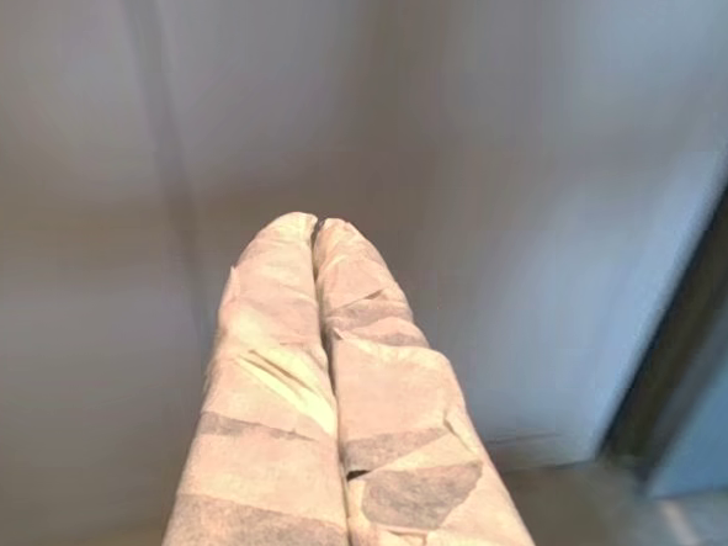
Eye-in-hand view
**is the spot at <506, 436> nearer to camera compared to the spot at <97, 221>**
no

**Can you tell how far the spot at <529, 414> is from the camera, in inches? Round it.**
45

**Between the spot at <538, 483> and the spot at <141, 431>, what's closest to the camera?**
spot at <141, 431>

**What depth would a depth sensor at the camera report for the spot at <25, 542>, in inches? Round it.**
42

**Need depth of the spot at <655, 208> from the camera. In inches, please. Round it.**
34

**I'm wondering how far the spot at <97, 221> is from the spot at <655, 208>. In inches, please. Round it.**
22

